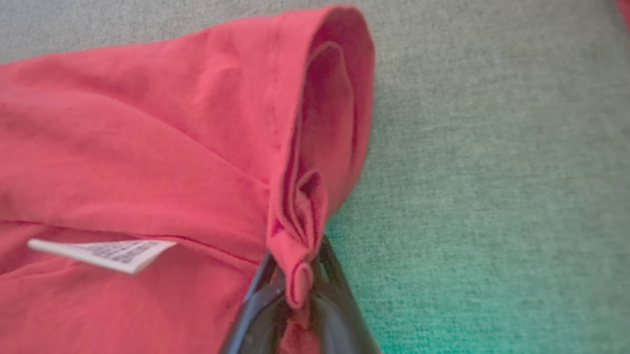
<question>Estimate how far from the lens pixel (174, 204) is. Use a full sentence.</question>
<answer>Along the camera's viewing axis, pixel (174, 204) is 10.2 centimetres out.</answer>
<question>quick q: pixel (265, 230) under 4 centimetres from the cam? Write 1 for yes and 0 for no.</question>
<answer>0</answer>
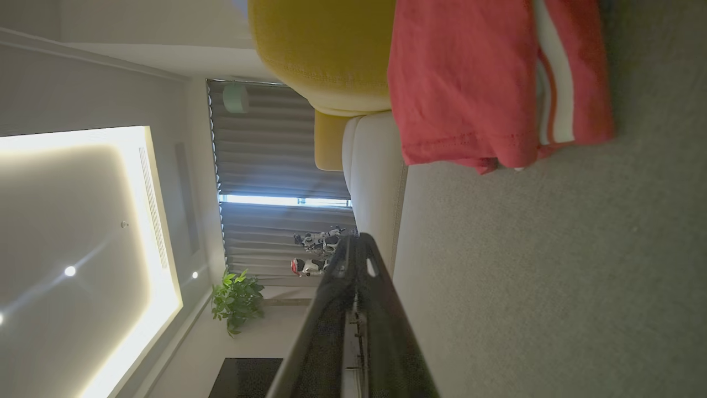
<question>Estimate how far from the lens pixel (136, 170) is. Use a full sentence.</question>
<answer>Along the camera's viewing axis, pixel (136, 170) is 275.1 centimetres out.</answer>
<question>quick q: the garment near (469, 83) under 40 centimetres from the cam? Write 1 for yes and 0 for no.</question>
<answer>1</answer>
